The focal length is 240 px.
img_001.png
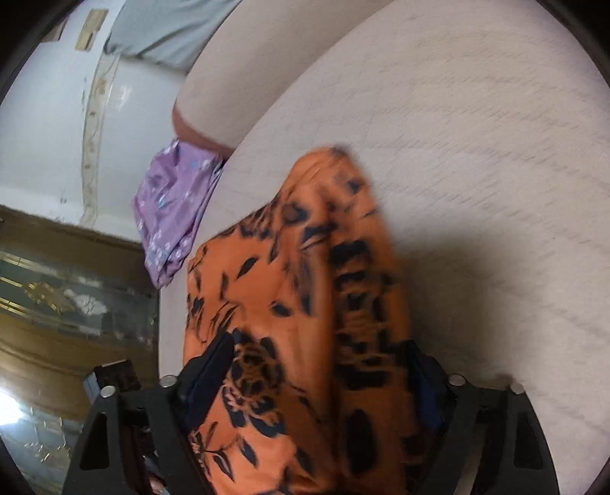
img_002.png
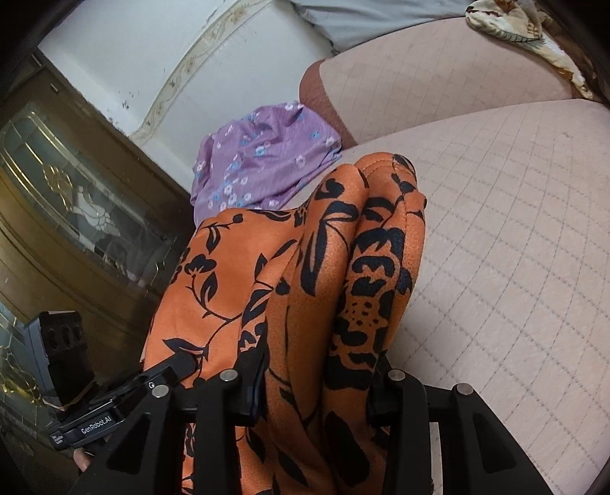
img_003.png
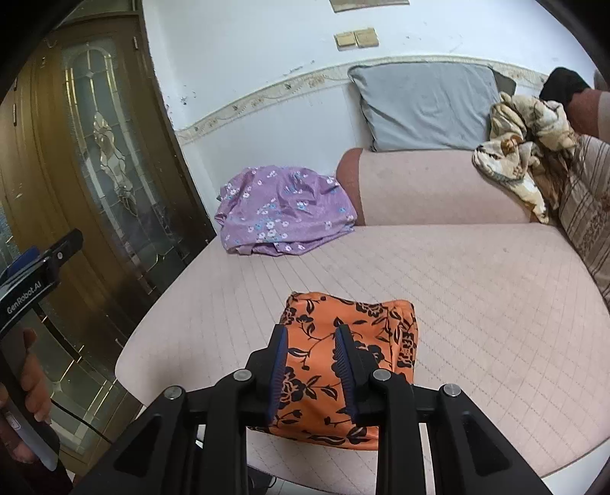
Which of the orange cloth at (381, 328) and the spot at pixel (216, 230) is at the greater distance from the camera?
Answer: The spot at pixel (216, 230).
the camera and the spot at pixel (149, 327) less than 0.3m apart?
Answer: No.
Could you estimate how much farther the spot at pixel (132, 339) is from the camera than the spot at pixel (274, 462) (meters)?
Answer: 0.288m.
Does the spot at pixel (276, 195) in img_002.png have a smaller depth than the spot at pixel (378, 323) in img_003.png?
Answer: No.
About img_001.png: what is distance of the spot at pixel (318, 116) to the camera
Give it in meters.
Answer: 0.221m.
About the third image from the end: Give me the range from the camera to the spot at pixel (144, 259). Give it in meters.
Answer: 1.084m.
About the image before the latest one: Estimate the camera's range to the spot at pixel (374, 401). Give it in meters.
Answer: 0.069m.
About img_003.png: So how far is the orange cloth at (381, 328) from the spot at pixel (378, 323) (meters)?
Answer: 0.014m.
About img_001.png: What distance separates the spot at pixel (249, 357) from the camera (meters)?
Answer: 0.111m.
